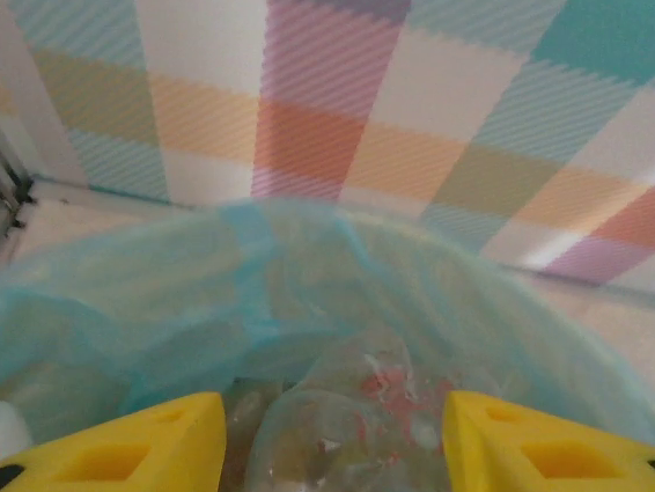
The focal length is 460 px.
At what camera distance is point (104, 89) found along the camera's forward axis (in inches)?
14.39

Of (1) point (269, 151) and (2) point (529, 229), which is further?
(2) point (529, 229)

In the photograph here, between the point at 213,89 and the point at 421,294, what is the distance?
0.866 ft

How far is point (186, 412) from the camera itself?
0.079 m

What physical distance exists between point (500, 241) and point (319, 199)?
8.06 inches

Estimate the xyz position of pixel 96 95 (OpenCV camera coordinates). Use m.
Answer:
(-0.190, -0.124, 0.372)

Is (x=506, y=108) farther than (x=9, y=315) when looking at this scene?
Yes

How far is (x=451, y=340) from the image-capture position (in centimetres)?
17.3

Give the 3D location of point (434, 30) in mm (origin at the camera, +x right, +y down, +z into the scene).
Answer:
(69, -139, 291)

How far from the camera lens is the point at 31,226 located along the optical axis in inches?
17.61

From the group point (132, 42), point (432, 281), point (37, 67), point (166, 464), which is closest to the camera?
point (166, 464)

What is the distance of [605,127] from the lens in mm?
346

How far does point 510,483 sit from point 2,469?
0.070 m

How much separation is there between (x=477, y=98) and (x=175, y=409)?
0.321 metres

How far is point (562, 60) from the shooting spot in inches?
11.81

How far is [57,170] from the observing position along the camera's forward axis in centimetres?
46.9

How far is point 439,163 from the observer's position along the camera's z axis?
15.80 inches

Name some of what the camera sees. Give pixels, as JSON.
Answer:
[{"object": "clear bottle", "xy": [341, 423]}, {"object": "bag", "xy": [139, 313]}]
